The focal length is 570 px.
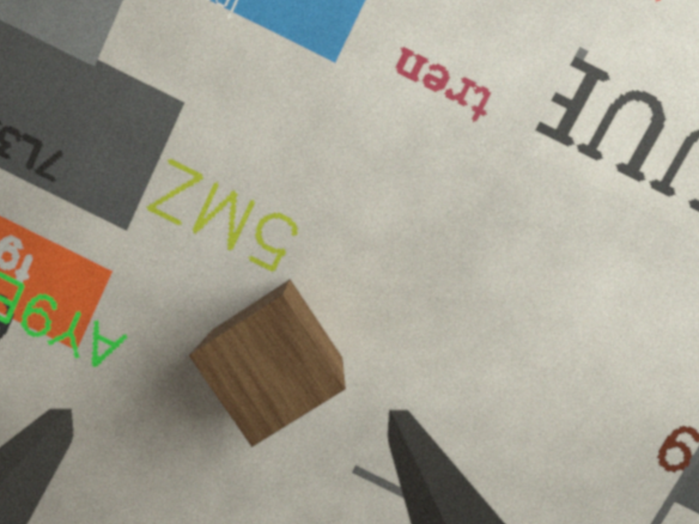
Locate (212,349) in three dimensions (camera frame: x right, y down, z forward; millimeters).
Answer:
(-38, 24, 155)

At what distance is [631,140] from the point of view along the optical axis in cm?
18.5

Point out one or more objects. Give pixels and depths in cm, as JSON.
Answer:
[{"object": "block", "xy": [271, 364], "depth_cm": 15.6}]

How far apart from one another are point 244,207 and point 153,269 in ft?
0.120

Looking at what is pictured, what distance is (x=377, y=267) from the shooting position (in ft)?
0.610

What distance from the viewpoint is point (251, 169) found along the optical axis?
18.1cm

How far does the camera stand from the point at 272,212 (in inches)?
7.18

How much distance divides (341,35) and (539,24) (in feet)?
0.197

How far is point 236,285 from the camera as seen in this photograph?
185 millimetres

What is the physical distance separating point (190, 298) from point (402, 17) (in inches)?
4.39

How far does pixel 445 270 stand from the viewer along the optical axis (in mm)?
187

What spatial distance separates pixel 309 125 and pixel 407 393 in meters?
0.093

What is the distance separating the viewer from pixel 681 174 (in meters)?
0.186

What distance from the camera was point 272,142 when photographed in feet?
0.591

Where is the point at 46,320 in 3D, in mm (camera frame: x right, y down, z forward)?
(-102, 20, 183)
